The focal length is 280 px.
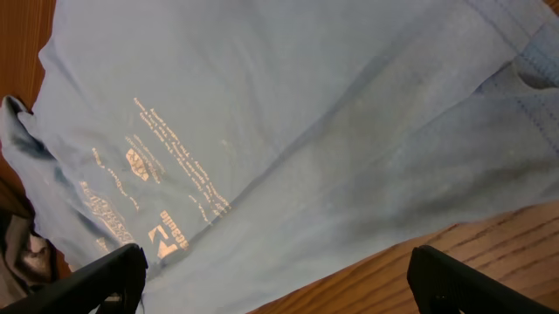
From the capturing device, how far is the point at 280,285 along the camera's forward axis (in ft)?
0.874

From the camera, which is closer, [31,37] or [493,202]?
[493,202]

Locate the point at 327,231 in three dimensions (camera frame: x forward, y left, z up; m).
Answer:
(0.221, -0.040, -0.059)

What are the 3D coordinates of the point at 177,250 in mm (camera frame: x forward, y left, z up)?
(331, 116, -111)

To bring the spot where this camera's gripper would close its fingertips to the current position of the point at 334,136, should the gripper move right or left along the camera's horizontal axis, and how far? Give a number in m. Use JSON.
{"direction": "right", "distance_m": 0.039}

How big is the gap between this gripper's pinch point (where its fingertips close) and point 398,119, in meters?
0.121

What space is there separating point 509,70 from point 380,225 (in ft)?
0.385

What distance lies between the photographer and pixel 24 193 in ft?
1.664

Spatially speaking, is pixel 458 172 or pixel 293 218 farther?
pixel 293 218

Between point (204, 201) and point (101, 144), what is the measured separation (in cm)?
16.2

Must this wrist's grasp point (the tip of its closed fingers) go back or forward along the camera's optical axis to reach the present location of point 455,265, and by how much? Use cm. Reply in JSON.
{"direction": "back", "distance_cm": 2.0}

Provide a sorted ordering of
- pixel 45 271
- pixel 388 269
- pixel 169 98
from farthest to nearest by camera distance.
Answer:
pixel 45 271 → pixel 169 98 → pixel 388 269

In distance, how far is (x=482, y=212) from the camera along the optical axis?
0.166 metres

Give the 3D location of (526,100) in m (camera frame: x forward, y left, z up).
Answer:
(0.141, -0.125, 0.028)

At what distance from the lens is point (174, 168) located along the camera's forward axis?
0.287 metres

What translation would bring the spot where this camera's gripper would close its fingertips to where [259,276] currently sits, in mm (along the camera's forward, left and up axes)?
(181, 17, -83)

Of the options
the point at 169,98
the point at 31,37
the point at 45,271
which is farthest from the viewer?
the point at 45,271

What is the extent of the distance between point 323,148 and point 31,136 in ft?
1.550

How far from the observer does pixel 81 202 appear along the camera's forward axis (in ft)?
1.356

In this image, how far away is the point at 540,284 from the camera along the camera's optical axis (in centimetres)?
16.4

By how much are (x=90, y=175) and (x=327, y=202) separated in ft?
1.083

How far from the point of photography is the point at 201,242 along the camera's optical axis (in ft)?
0.999

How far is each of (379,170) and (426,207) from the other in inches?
1.45

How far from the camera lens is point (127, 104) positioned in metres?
0.291

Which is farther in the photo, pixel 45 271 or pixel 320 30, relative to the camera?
pixel 45 271

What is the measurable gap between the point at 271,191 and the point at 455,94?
0.478 ft

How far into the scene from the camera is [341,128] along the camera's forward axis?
0.190 meters
